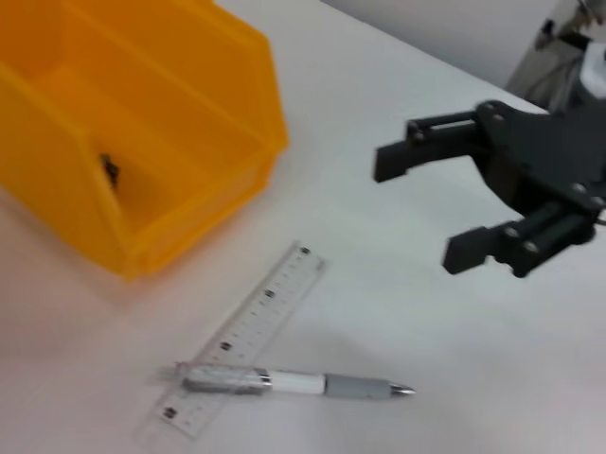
> What's the range from the camera to the spot at pixel (306, 130) (cm)?
49 cm
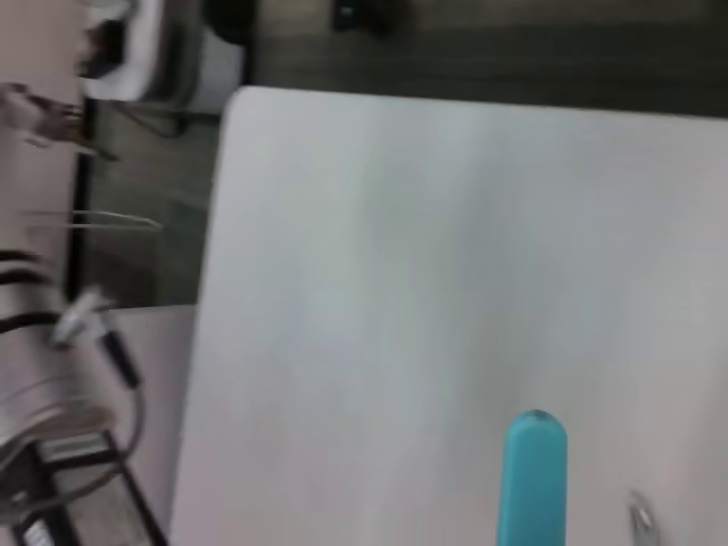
> What's the range from the camera to the spot at pixel (596, 295) (cm)?
34 cm
